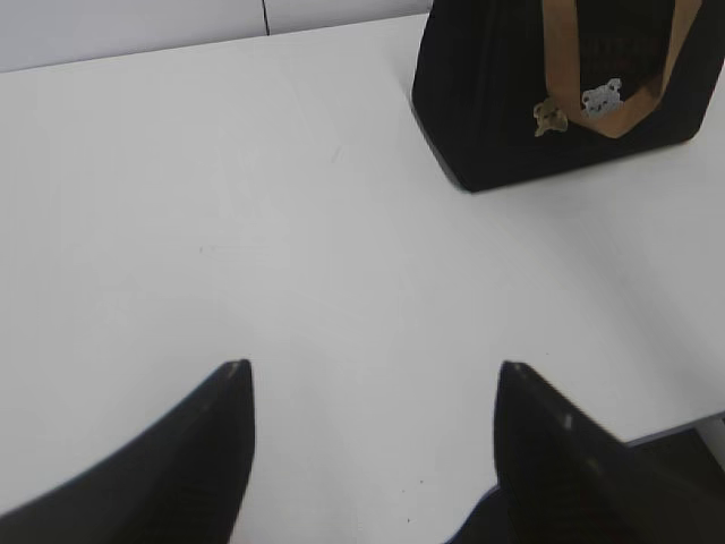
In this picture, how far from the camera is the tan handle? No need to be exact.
The depth is 15 inches.

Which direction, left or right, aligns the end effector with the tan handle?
Right, that's it.

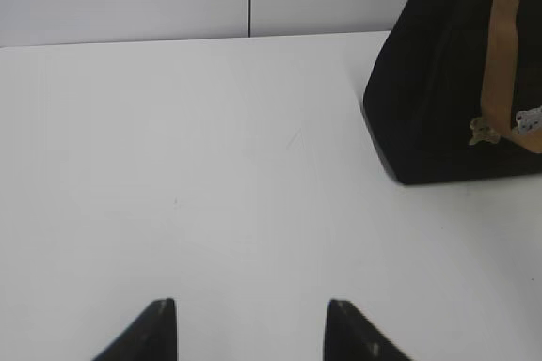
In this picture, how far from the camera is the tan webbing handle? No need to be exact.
The depth is 14 inches.

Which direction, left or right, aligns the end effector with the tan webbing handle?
Right, that's it.

